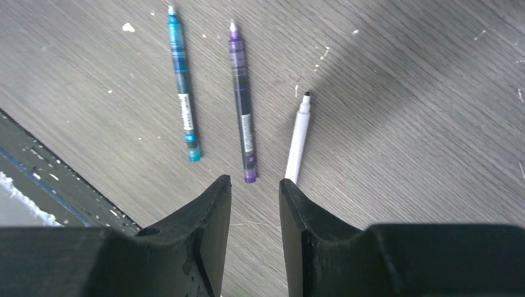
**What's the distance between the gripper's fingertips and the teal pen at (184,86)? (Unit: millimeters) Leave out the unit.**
104

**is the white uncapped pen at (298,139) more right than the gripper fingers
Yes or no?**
yes

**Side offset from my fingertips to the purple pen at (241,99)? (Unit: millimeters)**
left by 10

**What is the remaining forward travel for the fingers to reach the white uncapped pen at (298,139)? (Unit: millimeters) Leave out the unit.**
48

